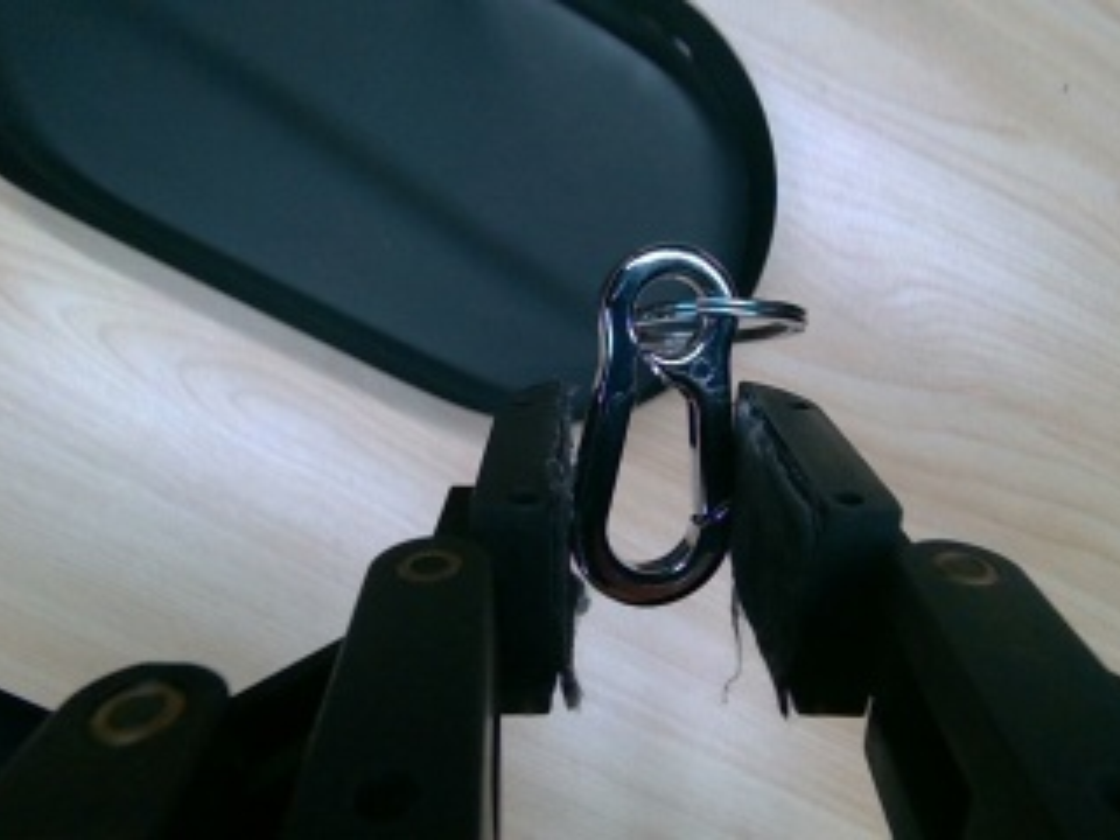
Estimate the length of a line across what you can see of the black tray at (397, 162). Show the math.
Actual size ≈ 25.4 cm
Edge pixels: (54, 204), (771, 204)
Size in the image = 771 - 54 = 717 px
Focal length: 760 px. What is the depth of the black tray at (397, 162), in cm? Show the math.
Depth = focal length * actual size / size in the image = 760 * 25.4 / 717 = 26.9 cm
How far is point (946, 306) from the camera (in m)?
0.292
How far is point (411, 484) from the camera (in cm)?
28.4
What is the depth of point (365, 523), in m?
0.285
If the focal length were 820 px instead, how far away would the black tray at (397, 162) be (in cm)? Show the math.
Depth = focal length * actual size / size in the image = 820 * 25.4 / 717 = 29.0 cm
